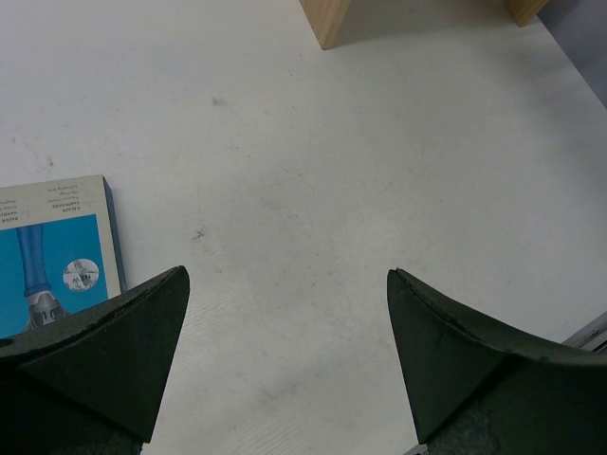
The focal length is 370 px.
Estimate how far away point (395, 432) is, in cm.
37.4
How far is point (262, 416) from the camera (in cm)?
35.0
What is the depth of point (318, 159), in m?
0.457
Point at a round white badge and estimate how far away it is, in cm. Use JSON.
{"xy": [81, 274], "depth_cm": 32.1}
